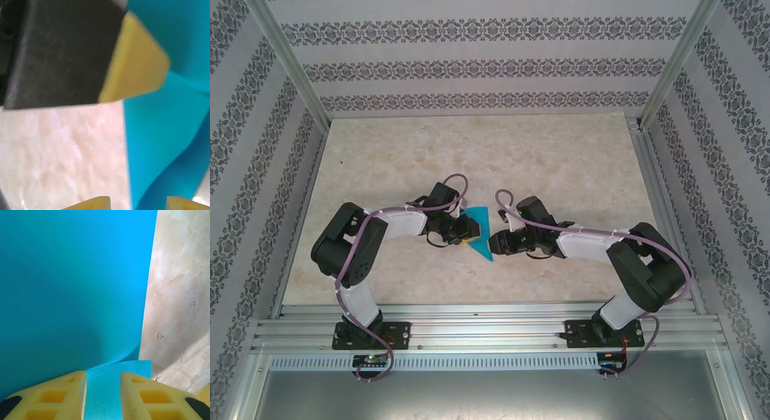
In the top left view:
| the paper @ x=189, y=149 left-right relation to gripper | right |
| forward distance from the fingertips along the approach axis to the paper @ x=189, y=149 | 39 millimetres |
